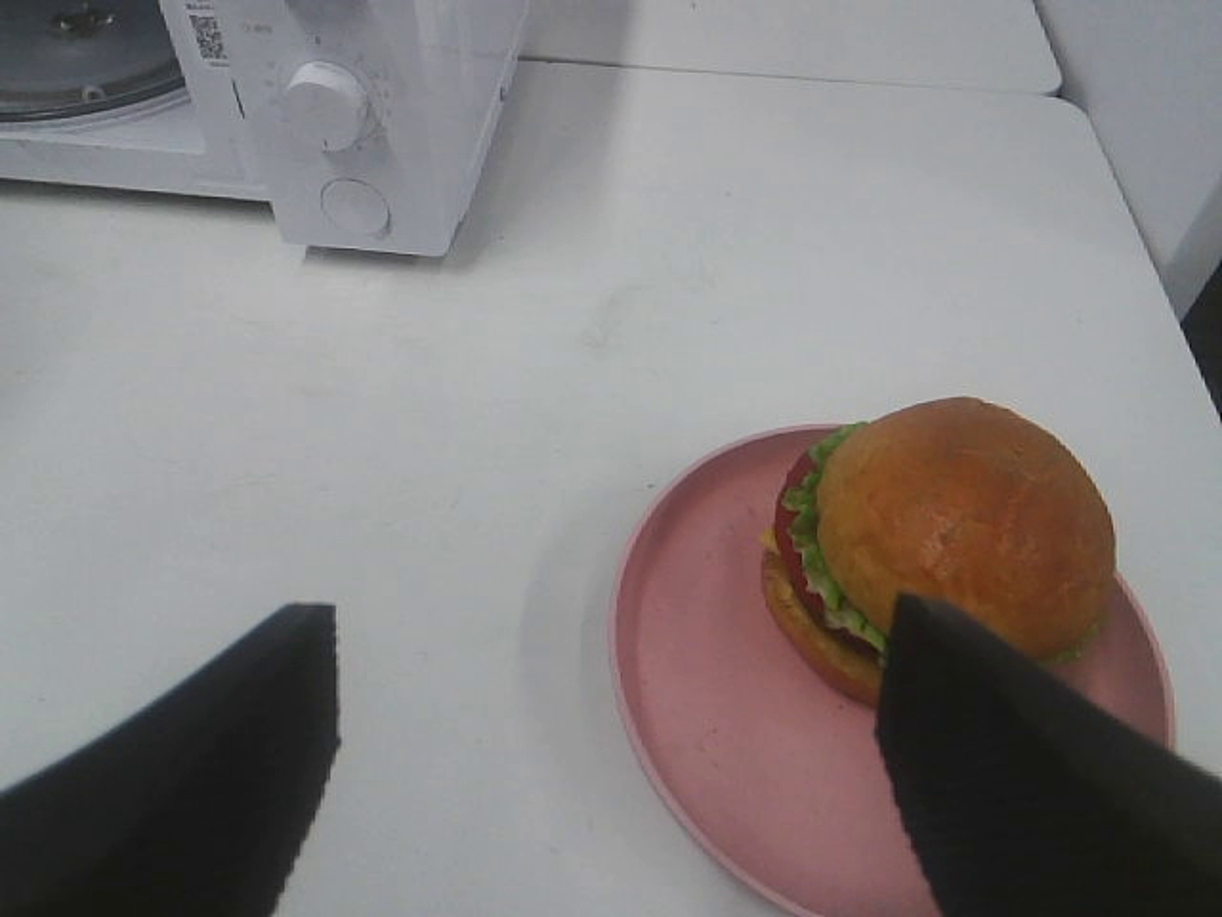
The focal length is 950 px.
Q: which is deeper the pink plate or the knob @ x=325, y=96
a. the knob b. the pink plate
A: a.
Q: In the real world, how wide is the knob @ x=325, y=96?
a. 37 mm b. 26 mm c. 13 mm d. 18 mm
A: a.
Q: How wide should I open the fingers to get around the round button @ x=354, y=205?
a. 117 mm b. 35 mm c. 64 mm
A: b.
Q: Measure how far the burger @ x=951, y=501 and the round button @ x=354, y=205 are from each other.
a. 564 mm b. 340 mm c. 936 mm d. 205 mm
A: b.
